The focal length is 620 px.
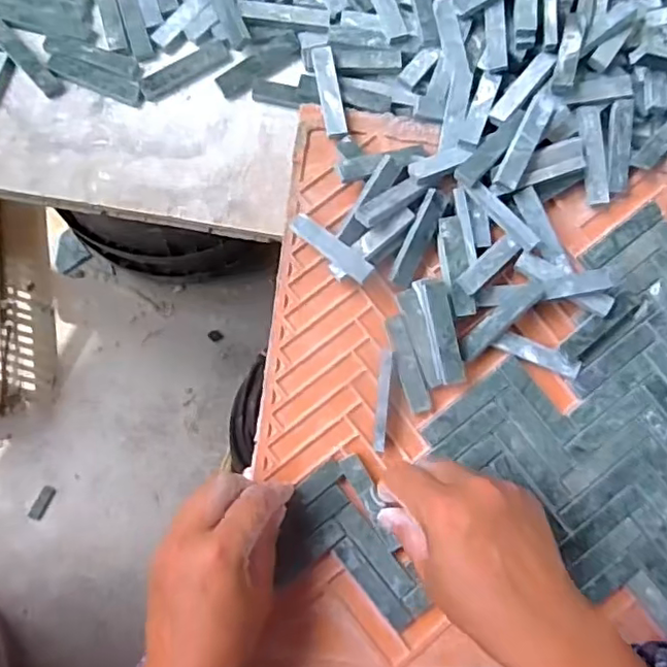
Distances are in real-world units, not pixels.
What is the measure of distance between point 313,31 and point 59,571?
734 mm

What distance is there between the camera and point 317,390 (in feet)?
1.308

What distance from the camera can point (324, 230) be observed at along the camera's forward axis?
15.47 inches

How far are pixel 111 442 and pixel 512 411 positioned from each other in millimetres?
632

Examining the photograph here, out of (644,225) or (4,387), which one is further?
(4,387)

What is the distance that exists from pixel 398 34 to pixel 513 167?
0.126 metres

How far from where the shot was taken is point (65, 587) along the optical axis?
80.6cm

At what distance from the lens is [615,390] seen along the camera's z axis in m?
0.389

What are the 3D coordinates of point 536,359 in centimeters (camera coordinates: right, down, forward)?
(12.9, 1.6, 39.0)

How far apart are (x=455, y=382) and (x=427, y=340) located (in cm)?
3.2

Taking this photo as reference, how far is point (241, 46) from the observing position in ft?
1.381

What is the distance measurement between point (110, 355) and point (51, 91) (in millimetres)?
504

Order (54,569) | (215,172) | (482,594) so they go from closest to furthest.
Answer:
(482,594), (215,172), (54,569)

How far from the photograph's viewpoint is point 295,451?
394 millimetres

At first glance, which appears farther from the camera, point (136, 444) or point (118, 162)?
point (136, 444)

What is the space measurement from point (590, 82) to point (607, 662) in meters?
0.337

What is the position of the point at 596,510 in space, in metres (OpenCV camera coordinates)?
(0.164, 0.110, 0.381)

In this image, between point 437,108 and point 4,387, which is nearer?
point 437,108

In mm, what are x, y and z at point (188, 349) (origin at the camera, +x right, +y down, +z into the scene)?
(-203, 23, 862)

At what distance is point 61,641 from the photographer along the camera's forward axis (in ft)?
2.593

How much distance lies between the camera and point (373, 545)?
0.380 m

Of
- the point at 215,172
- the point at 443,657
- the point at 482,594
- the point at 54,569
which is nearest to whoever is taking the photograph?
the point at 482,594

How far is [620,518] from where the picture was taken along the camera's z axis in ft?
1.254
